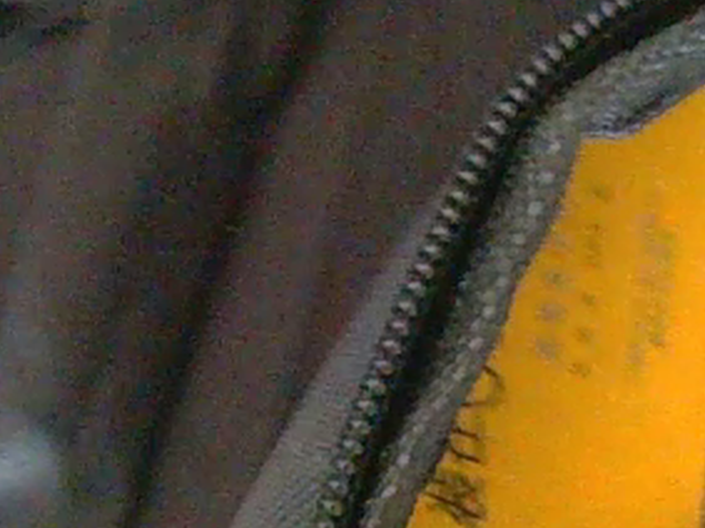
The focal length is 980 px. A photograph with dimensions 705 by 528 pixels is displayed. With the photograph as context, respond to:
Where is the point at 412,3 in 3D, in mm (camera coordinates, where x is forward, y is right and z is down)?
(229, 13, -60)

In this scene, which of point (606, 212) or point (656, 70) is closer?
point (656, 70)

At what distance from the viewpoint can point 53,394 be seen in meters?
0.219

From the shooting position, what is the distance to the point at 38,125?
230 mm

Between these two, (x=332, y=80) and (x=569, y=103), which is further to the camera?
(x=332, y=80)

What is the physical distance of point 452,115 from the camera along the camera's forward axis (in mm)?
223

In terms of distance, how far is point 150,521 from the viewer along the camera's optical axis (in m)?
0.227

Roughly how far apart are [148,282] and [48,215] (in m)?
0.028

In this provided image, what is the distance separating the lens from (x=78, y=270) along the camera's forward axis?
22.0 centimetres

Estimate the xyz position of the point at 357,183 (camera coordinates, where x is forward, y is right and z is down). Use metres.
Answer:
(0.226, 0.001, -0.018)

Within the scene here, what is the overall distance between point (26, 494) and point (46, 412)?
22 mm

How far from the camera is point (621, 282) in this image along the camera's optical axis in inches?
8.45

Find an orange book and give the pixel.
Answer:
[621,379]

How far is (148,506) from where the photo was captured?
0.746ft

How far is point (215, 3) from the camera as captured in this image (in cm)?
22.8

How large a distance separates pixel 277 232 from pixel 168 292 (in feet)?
0.095

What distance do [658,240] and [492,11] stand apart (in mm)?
63
